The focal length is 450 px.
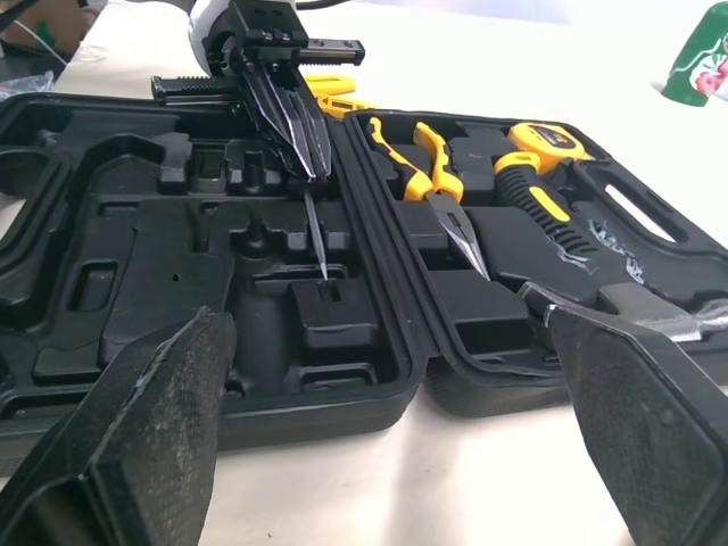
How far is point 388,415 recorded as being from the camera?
0.146 m

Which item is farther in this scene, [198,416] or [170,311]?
[170,311]

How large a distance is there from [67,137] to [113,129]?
0.95 inches

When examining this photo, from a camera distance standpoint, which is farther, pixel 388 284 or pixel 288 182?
pixel 288 182

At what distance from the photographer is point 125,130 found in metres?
0.260

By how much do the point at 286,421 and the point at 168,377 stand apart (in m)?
0.074

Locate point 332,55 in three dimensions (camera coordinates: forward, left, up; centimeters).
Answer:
(25.7, 1.6, 12.8)

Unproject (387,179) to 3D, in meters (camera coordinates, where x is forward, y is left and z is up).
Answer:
(0.250, -0.015, 0.054)

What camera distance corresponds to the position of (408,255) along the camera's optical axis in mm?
196

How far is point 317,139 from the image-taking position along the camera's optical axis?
234 mm

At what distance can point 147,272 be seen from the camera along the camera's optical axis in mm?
177

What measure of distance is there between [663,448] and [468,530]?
0.306ft

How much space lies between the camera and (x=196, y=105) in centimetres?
28.0

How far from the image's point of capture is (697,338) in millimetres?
187

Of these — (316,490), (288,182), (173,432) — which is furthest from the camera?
(288,182)

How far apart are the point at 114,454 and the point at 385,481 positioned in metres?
0.109

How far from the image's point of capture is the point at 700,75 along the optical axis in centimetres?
54.1

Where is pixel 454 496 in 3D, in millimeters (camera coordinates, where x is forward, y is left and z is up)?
(145, -30, -71)

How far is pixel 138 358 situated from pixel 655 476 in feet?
0.262

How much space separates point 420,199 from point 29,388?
0.622ft

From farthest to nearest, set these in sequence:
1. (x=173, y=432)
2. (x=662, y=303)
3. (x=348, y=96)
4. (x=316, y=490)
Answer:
(x=348, y=96)
(x=662, y=303)
(x=316, y=490)
(x=173, y=432)

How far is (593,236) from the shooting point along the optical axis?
234 millimetres

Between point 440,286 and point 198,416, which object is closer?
point 198,416
